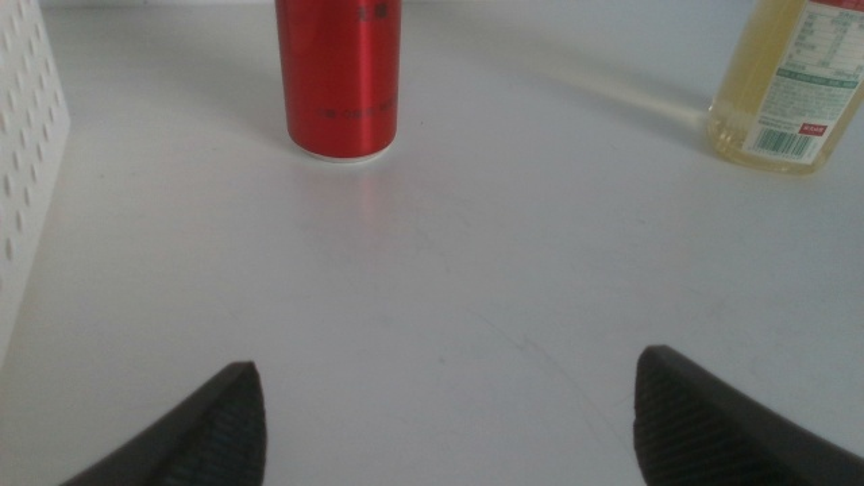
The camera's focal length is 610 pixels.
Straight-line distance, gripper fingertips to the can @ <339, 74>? 20.8 cm.
